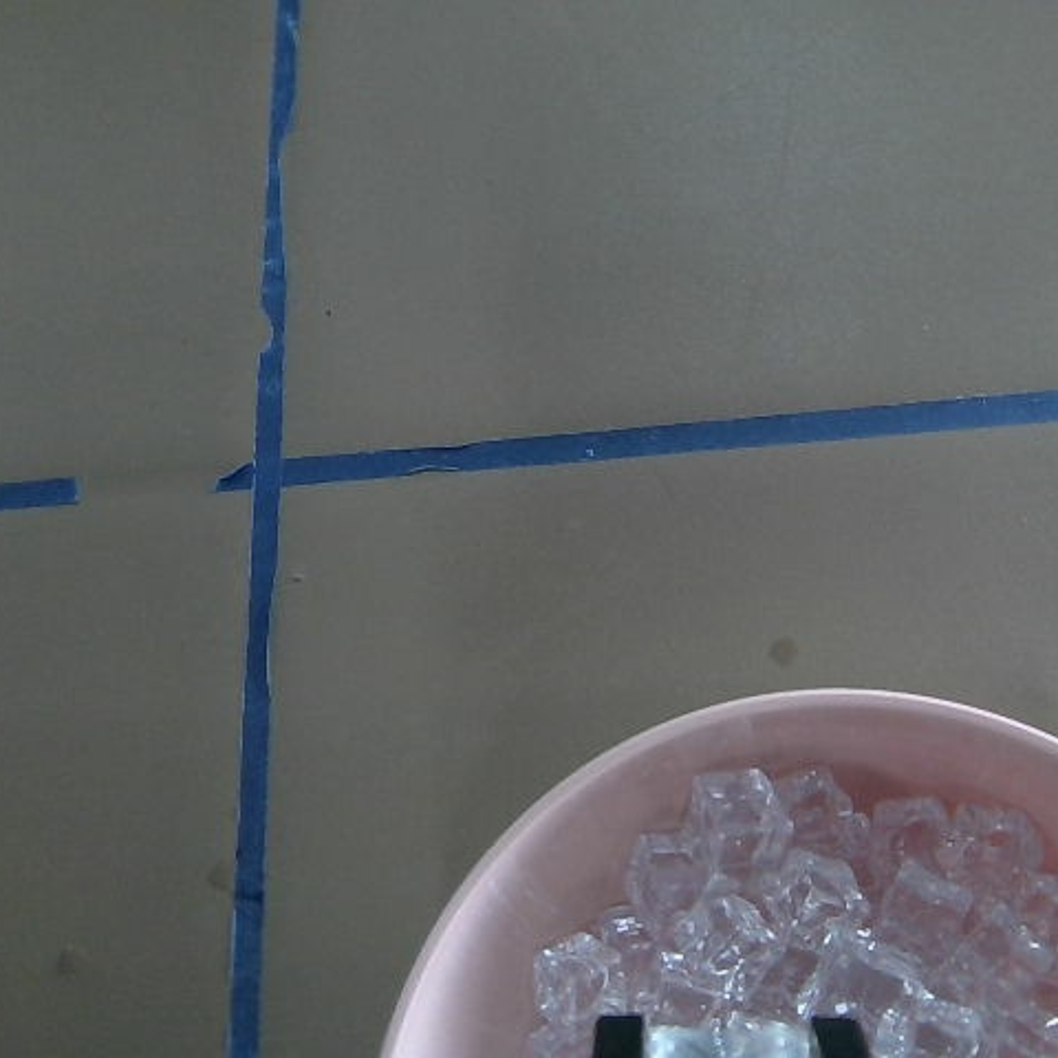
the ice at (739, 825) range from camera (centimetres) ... 26.7
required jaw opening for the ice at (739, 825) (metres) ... 0.025
